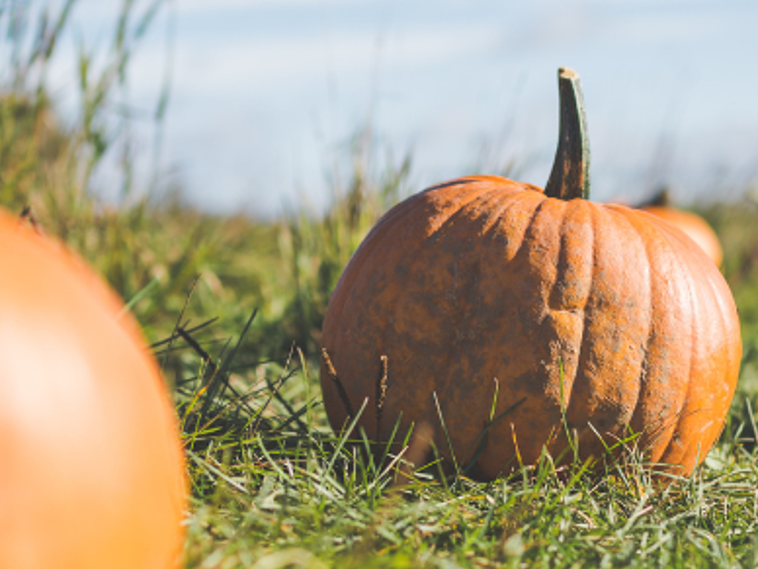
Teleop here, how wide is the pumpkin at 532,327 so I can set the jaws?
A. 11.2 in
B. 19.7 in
A
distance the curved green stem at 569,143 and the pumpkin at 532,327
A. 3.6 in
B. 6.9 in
B
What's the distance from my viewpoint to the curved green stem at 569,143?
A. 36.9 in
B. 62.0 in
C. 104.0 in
A
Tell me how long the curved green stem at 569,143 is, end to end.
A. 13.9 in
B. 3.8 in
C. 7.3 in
B
